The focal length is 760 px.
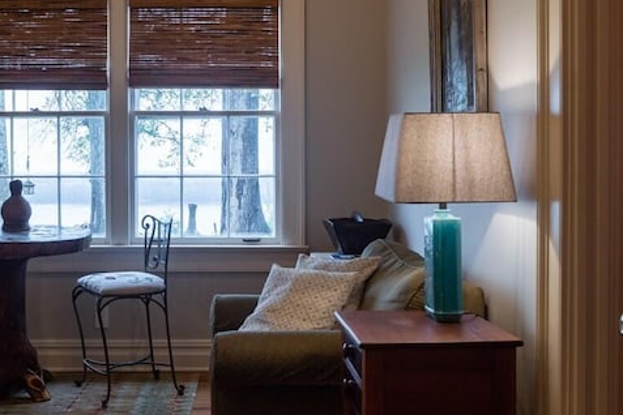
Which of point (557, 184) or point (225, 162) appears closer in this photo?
point (557, 184)

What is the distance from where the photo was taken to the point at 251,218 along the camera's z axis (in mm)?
4727

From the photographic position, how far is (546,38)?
2.17 m

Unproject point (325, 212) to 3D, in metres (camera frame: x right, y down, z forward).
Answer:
(0.09, 0.03, 4.71)

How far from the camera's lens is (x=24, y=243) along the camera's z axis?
11.4 feet

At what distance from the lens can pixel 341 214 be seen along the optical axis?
4710 millimetres

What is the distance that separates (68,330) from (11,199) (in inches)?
39.7

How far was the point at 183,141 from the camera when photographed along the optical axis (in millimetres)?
4665

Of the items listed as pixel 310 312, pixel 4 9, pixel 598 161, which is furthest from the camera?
pixel 4 9

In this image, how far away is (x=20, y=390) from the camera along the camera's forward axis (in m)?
4.01

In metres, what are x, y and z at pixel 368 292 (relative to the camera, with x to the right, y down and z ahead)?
(0.23, 0.34, 3.07)

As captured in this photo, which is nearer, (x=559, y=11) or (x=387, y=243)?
(x=559, y=11)

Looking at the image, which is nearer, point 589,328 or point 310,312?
point 589,328

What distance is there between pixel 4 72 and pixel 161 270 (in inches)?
60.3

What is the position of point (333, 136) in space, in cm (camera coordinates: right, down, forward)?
(14, -44, 469)

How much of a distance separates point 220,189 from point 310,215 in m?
0.58

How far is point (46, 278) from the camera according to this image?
15.0 ft

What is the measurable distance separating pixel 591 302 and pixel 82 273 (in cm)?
329

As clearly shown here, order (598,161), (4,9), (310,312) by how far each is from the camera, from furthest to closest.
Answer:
(4,9) → (310,312) → (598,161)

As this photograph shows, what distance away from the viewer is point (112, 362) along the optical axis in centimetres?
460

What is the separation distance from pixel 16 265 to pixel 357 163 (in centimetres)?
207

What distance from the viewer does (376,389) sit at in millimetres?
2083

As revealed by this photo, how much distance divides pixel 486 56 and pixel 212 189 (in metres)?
2.36
